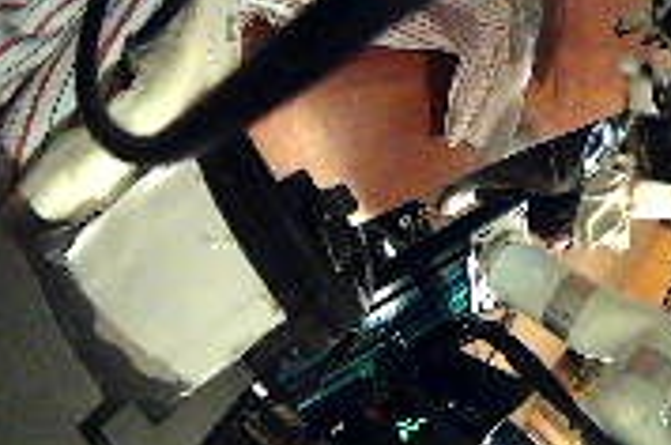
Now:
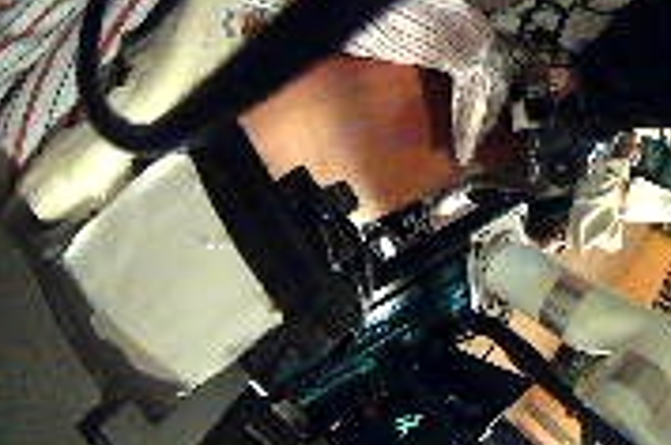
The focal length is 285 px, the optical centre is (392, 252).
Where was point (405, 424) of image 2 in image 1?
[406, 427]
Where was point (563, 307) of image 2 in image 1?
[567, 309]
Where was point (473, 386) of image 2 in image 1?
[475, 390]
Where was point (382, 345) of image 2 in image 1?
[383, 347]
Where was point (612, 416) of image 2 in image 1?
[612, 425]
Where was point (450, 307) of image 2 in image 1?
[450, 310]
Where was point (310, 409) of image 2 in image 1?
[311, 410]
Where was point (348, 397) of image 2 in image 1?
[349, 398]
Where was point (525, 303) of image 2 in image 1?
[529, 306]
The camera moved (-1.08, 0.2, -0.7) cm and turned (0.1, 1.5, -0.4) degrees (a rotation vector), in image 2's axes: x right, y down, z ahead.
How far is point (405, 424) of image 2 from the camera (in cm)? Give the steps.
In image 1: (406, 427)
Lens distortion: too large to triangulate
Depth ≈ 42.2 cm
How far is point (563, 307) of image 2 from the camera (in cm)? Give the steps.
In image 1: (567, 309)
Lens distortion: too large to triangulate
Depth ≈ 33.2 cm
